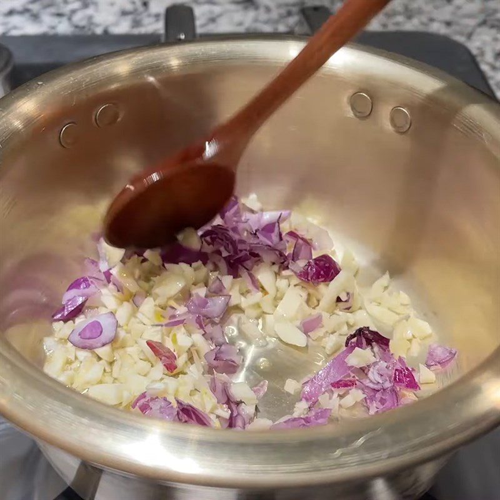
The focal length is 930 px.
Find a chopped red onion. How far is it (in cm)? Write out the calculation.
Position in the image: (327, 376)
Edge pixels: (304, 399), (354, 346)
Span in pixels = sqrt((354 - 304)**2 + (399 - 346)**2) = 73 px
Real span ~ 2.9 cm
Distance from the camera = focal length * real span / span in pixels = 930 * 2.9 / 73 = 36.9 cm
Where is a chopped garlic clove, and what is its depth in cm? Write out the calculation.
Position in the image: (360, 357)
Edge pixels: (345, 360), (374, 355)
Span in pixels = sqrt((374 - 345)**2 + (360 - 355)**2) = 29 px
Real span ~ 1.1 cm
Distance from the camera = focal length * real span / span in pixels = 930 * 1.1 / 29 = 35.3 cm
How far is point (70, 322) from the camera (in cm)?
38.8
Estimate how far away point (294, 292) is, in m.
0.405
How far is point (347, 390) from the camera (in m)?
0.365
